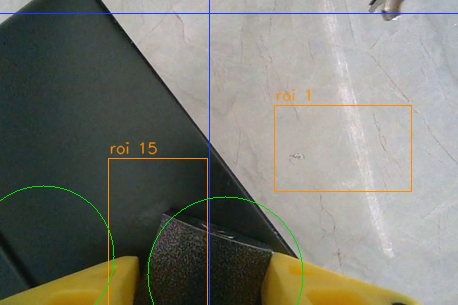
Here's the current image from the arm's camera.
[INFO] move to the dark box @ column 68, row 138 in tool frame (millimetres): left 42, then up 34, then forward 22
